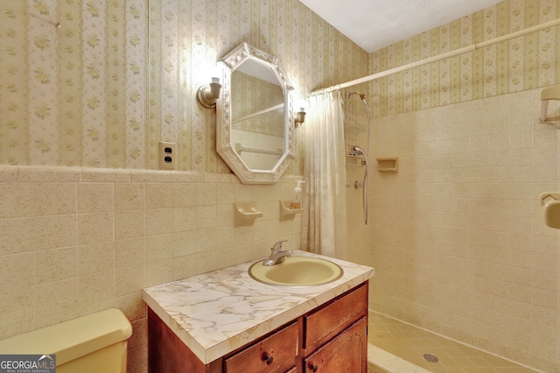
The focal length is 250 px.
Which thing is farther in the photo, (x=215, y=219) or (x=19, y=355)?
(x=215, y=219)

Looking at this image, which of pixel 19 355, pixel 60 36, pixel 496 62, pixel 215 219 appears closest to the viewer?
pixel 19 355

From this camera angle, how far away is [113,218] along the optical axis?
3.30ft

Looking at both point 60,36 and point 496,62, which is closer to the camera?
point 60,36

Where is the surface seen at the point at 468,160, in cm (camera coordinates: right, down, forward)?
(146, -20, 195)

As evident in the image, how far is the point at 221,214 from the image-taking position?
1342mm

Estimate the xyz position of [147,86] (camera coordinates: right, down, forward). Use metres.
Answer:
(-0.59, -0.44, 1.11)

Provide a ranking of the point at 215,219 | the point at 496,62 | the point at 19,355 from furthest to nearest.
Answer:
the point at 496,62, the point at 215,219, the point at 19,355

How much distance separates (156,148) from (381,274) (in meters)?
2.24

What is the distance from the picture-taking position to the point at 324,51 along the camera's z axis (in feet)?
6.63

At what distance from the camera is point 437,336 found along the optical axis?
2059 mm

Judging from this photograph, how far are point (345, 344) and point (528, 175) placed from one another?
5.57 feet

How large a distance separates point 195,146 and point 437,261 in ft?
6.93

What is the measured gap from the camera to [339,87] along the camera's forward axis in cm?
178

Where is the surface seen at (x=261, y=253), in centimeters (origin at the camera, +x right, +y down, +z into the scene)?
(-11, 41, 153)

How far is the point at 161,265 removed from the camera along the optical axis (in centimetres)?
114

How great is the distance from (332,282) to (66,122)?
4.09ft

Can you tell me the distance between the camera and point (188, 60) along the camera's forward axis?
4.06ft

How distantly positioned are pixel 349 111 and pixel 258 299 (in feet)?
6.06

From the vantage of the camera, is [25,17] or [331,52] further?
[331,52]

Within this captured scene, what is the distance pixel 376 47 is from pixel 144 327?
9.24 feet

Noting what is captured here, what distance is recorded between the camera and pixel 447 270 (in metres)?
2.06

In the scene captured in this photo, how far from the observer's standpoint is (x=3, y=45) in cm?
82
